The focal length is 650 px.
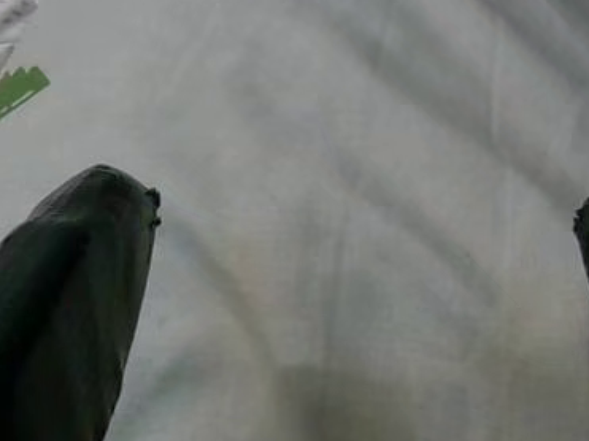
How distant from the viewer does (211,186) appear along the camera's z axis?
0.16 meters

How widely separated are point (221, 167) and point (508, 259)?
2.91 inches

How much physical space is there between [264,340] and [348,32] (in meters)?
0.10

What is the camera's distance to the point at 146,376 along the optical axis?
0.14 m

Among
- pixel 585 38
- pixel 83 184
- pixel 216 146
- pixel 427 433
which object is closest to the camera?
pixel 83 184

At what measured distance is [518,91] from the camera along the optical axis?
0.585 ft

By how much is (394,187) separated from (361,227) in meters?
0.01

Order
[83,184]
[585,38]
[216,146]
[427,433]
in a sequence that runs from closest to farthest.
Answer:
[83,184]
[427,433]
[216,146]
[585,38]

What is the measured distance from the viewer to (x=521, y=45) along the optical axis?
0.639 ft

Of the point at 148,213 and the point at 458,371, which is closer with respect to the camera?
the point at 148,213

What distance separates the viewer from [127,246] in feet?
0.30

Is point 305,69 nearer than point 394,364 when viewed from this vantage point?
No

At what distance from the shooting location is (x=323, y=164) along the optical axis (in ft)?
0.53

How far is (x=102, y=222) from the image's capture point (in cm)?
8.0

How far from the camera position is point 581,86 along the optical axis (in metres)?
0.18

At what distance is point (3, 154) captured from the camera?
0.20 m

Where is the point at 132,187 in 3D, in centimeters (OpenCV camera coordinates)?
(-2.4, -0.5, 9.6)

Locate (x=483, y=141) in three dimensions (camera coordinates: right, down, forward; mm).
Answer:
(48, -20, 163)

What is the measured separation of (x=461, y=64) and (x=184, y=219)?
9.3 cm

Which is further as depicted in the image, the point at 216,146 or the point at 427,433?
the point at 216,146

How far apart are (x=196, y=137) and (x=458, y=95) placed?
0.07 m

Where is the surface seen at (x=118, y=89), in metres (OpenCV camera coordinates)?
(-0.054, -0.041, 0.199)
